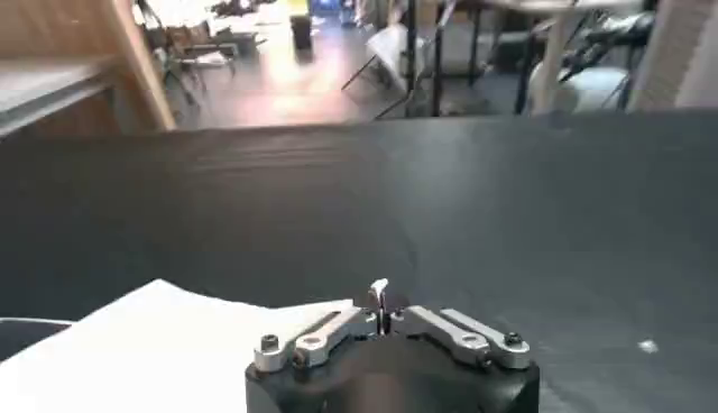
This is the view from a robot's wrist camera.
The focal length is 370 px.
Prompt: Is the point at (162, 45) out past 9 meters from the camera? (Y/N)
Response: N

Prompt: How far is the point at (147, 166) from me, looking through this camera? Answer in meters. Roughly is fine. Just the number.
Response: 0.40

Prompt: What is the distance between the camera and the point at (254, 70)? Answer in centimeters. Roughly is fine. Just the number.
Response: 436

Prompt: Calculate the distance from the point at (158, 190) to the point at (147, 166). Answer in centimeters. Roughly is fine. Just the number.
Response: 7

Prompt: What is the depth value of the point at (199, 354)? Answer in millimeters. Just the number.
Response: 200

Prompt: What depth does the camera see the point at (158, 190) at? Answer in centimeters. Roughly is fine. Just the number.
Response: 36

